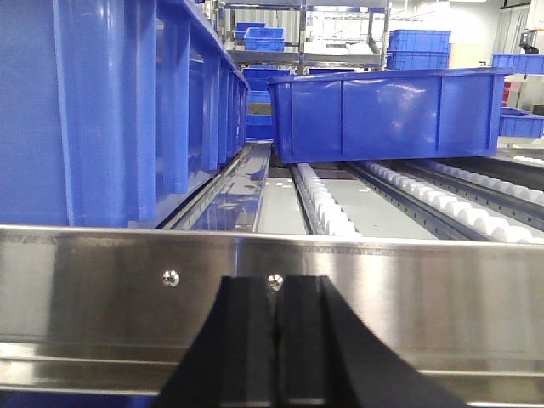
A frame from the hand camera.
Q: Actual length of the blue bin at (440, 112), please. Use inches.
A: 17.2 inches
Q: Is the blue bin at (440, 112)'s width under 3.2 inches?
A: no
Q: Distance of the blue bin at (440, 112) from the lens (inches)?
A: 32.0 inches
